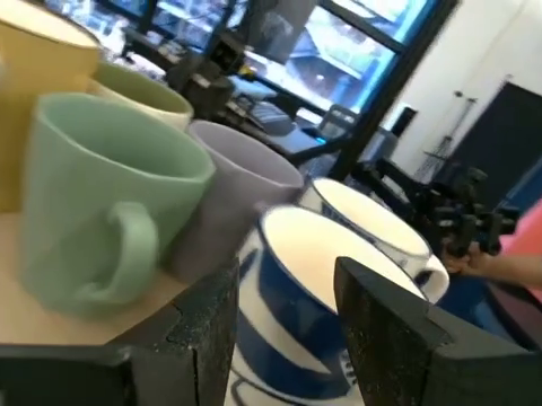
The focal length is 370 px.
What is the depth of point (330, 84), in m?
3.285
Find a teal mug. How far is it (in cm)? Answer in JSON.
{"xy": [119, 170], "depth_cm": 15.1}
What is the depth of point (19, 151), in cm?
21.5
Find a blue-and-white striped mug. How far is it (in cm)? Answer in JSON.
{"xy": [291, 362], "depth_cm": 13.2}
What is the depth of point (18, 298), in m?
0.193
